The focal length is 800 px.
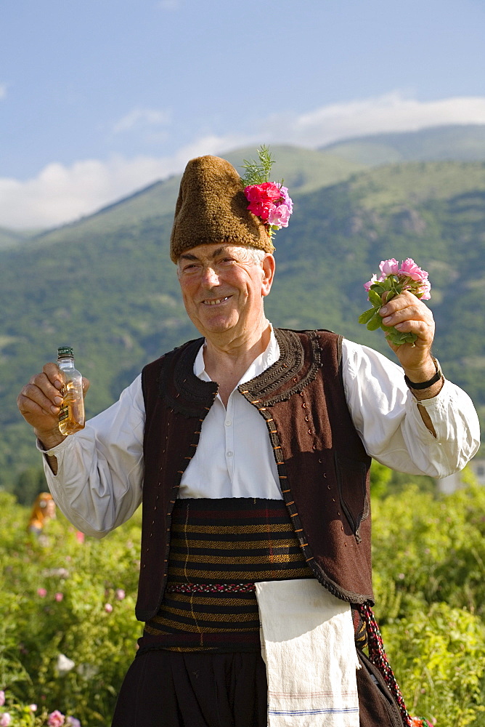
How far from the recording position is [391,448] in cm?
248

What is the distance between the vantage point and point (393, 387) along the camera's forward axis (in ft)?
8.16

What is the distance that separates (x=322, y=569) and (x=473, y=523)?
447cm

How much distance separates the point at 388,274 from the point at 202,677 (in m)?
1.33

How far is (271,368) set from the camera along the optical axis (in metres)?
2.67

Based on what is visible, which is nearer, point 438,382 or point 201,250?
point 438,382

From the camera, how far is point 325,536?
2367 millimetres

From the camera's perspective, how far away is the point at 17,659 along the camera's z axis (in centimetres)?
433

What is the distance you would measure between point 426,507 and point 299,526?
268 inches

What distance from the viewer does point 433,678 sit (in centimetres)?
358

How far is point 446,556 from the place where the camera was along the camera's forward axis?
5.63 meters

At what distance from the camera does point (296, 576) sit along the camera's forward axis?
239 centimetres

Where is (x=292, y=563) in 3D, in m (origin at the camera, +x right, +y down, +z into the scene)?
(0.15, 0.60, 2.39)

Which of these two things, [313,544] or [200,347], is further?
[200,347]

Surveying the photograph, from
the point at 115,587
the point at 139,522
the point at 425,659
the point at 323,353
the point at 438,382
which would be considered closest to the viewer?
the point at 438,382

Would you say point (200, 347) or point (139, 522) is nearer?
point (200, 347)

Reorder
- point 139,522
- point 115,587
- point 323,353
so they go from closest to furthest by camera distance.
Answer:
1. point 323,353
2. point 115,587
3. point 139,522

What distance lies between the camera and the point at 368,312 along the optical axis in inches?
91.6

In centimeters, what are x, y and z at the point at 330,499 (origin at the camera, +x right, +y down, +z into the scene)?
(27, 41, 241)

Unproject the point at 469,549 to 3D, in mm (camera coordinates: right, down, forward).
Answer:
(1609, 1316, 5641)

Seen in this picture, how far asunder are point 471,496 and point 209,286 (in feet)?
17.1

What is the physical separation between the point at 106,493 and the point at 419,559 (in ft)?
11.0

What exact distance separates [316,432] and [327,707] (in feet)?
2.64
